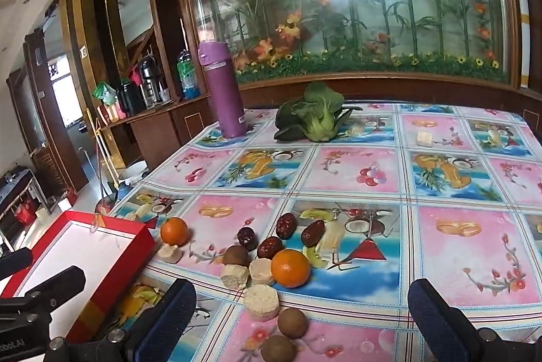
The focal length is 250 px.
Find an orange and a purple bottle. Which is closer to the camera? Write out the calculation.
Orange: at (289, 267), depth ≈ 19.9 cm
Purple bottle: at (225, 103), depth ≈ 49.4 cm
Comparison: 19.9 < 49.4
Closer to the camera: orange
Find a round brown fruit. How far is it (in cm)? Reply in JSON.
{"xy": [292, 321], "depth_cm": 16.7}
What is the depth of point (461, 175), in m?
0.30
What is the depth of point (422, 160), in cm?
34.7
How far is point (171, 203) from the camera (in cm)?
35.2
